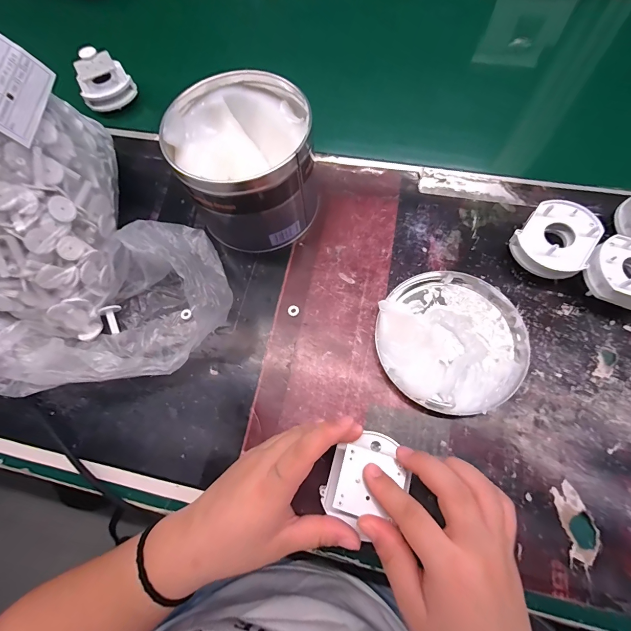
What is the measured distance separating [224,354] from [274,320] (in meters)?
0.06

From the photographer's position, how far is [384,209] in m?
0.36

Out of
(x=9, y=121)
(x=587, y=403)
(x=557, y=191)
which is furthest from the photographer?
(x=557, y=191)

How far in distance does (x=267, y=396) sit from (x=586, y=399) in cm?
27.1

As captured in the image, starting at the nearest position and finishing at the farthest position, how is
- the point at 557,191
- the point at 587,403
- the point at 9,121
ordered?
1. the point at 9,121
2. the point at 587,403
3. the point at 557,191

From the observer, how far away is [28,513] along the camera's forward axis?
1.14 metres

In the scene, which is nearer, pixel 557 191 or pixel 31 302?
pixel 31 302

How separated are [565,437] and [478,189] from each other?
255mm

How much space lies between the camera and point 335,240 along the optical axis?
0.35m

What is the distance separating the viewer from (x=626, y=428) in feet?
0.88

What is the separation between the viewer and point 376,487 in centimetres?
21.6

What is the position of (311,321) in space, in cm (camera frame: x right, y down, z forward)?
(-0.4, 0.6, 31.7)

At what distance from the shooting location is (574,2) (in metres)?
0.53

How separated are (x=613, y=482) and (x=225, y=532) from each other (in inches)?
11.46

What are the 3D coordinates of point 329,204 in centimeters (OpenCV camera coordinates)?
(1.5, -12.2, 36.2)

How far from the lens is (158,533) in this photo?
0.778ft

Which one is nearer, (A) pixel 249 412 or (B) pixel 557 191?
(A) pixel 249 412

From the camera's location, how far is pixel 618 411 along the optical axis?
10.67 inches

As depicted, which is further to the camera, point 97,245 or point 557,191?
point 557,191

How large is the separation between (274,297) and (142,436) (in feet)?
0.56

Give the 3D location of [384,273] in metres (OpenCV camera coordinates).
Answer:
(0.069, -0.042, 0.332)

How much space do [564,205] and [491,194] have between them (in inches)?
2.87

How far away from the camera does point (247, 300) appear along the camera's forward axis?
0.33m
